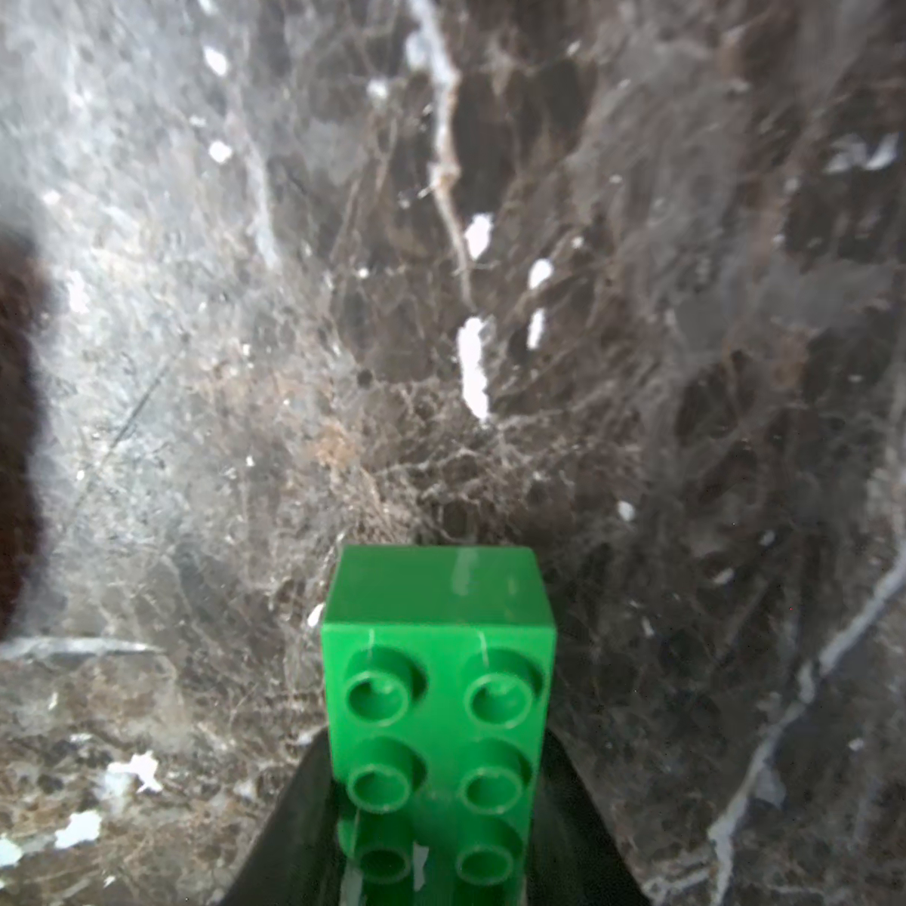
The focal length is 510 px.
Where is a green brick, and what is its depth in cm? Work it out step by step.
Location: (439, 633)
Edge pixels: (330, 726), (543, 726)
Apparent size = 543 - 330 = 213 px
Physical size ≈ 3.0 cm
Distance from the camera = focal length * physical size / apparent size = 510 * 3.0 / 213 = 7.2 cm
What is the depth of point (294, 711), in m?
0.120
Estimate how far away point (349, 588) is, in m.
0.073
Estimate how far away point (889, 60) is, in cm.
8.8
